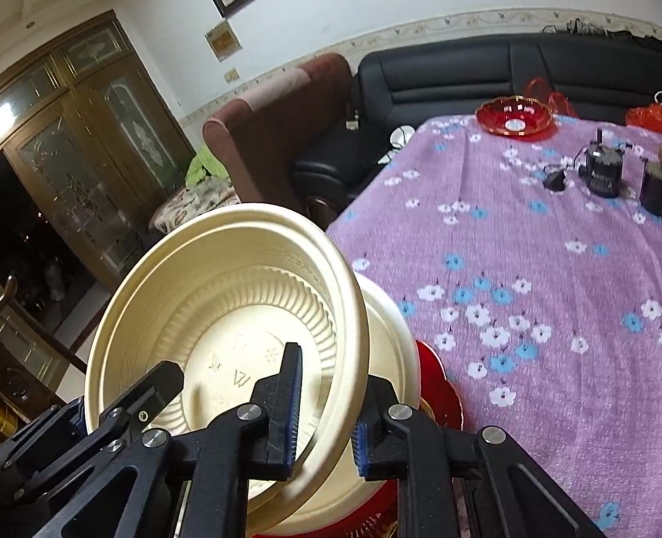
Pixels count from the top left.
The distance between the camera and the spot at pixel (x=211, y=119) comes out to 1096 mm.
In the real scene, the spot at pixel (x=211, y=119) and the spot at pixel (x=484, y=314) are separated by 1233 mm, point to point.
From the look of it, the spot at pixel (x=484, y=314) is 267 mm from the camera.
